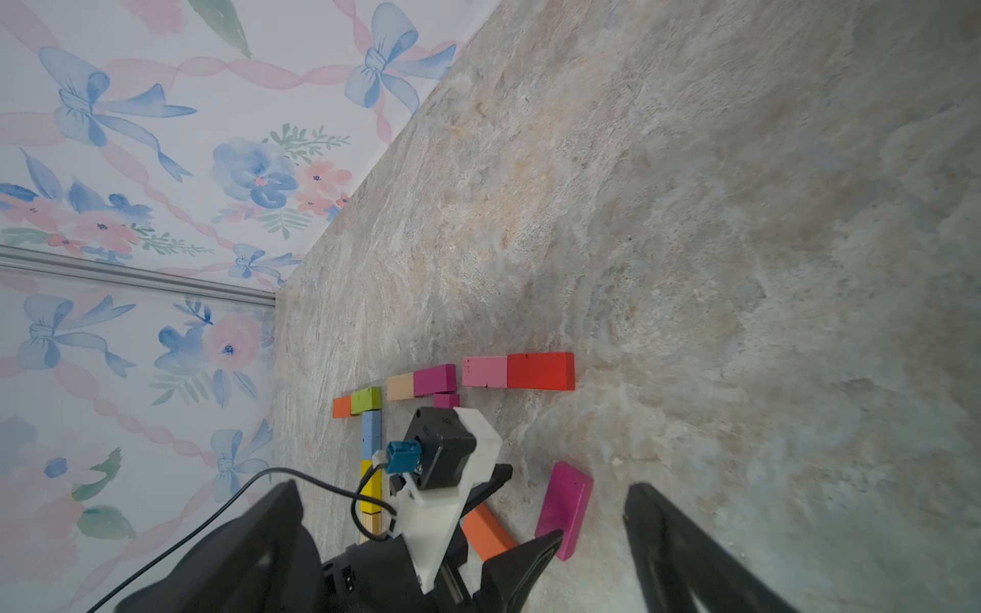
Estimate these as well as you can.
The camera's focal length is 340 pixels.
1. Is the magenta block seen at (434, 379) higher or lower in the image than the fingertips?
higher
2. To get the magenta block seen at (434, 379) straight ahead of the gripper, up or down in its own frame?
down
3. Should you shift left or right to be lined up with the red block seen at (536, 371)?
right
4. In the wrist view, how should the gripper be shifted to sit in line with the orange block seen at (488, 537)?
right 0.6 inches, then down 9.0 inches
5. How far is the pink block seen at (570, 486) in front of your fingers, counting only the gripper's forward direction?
around 4.9 inches
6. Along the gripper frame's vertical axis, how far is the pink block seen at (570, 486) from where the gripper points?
down 6.1 inches
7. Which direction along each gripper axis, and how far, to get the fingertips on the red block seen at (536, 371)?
right 2.3 inches, then down 3.8 inches, then forward 7.4 inches
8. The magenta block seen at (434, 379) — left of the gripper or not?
yes
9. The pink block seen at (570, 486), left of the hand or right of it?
right
